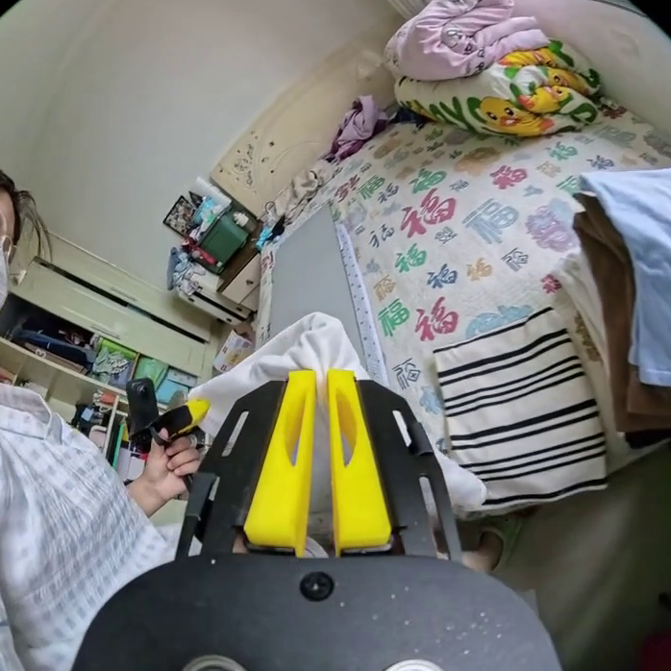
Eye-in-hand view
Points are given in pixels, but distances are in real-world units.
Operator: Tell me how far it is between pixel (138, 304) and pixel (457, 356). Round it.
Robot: 2.8 meters
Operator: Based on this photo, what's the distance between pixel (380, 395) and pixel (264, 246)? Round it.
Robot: 1.8 meters
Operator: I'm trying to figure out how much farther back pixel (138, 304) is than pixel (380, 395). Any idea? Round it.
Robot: 2.2 meters
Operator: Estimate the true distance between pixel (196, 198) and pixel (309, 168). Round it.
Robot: 1.0 meters
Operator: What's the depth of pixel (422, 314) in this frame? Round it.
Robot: 0.7 meters
